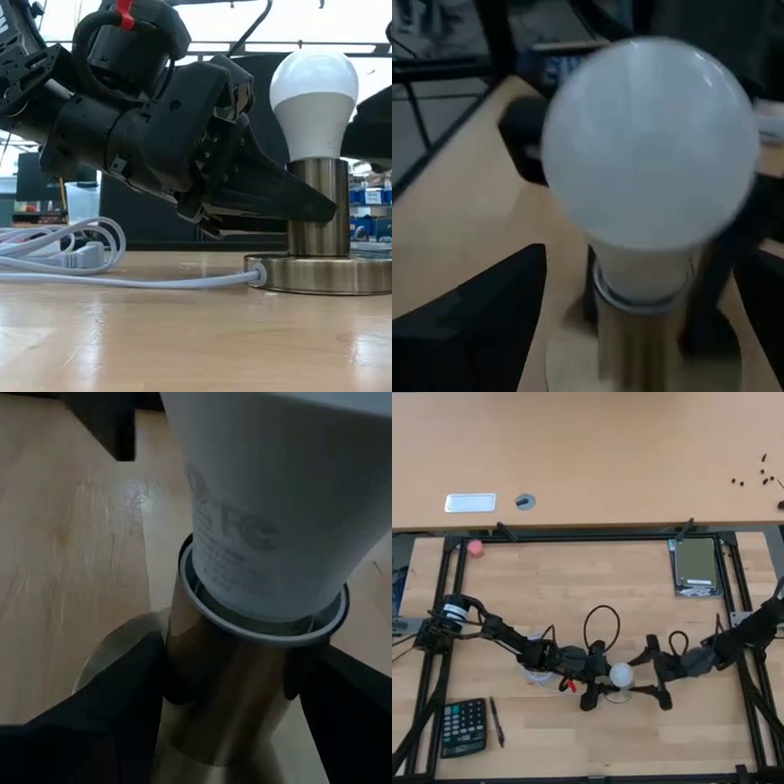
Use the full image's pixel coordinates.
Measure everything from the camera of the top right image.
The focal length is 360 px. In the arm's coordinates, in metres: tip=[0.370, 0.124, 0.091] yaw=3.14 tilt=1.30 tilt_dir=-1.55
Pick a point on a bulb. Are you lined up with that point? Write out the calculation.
Bulb: at (651, 152)
Going straight down, the gripper lands at: (640, 306)
Offset right in the picture ≈ 0.004 m
Offset up in the picture ≈ -0.006 m (measured in the arm's xy plane; from this camera angle, the point appears above the landing spot)
Picture right, in the arm's axes = (cos(yaw), sin(yaw)) = (cos(3.14), sin(3.14)) = (-1.000, 0.002)
Picture up, in the arm's axes = (-sin(yaw), cos(yaw)) = (-0.002, -1.000)
Move = offset right × picture right + offset up × picture up = 0.004 × (-1.000, 0.002) + (-0.006) × (-0.002, -1.000) = (-0.004, 0.006) m
New position = tip + move = (0.370, 0.124) + (-0.004, 0.006) = (0.366, 0.130) m
Length of the move = √((-0.004)² + 0.006²) = 0.007 m
Lined up (within 0.02 m)? 0.007 < 0.02, so yes
